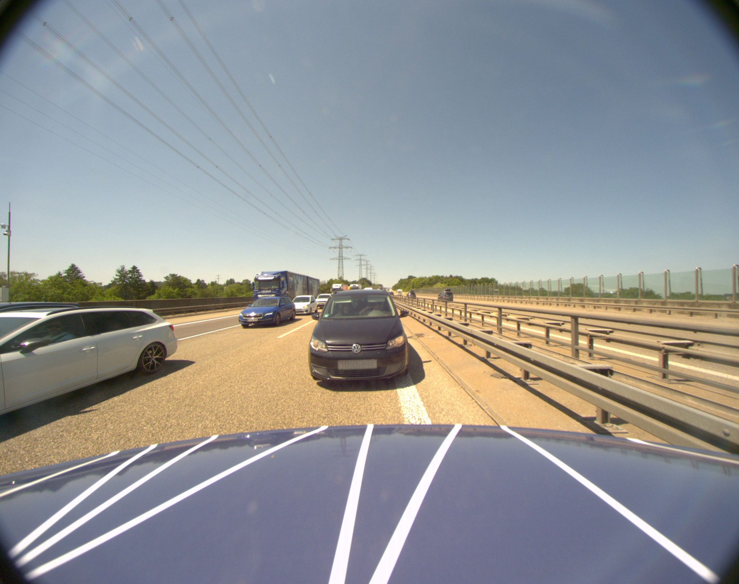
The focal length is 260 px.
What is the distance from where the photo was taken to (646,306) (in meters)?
21.3

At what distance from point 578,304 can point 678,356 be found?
30.6 meters

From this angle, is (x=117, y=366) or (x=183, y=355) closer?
(x=117, y=366)

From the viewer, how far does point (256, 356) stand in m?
7.23

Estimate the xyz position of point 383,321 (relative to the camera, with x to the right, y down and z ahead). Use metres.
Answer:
(0.29, 0.61, 5.83)

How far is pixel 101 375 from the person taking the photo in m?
4.29

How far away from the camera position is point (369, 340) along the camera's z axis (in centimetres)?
417

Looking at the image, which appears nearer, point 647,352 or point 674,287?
point 647,352

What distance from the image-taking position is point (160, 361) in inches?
218

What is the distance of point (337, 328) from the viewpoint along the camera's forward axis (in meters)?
4.75

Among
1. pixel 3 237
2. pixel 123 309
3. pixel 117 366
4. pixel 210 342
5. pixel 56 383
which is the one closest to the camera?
pixel 56 383

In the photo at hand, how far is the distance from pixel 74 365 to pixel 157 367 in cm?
157

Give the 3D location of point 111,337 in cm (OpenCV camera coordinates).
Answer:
(-465, 76, 466)

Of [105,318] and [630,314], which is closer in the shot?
[105,318]

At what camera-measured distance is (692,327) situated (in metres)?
13.2

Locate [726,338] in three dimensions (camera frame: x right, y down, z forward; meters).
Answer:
(13.82, 1.68, 10.10)

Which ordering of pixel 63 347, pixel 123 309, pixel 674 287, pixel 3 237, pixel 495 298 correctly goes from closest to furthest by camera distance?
pixel 63 347
pixel 3 237
pixel 123 309
pixel 674 287
pixel 495 298

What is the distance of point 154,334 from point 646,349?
950 cm

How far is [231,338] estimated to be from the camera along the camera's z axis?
33.9ft

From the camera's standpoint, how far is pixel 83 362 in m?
4.04

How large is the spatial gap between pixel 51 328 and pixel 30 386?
2.88 feet

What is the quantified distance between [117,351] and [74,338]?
61 centimetres

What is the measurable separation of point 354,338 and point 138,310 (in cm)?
2185
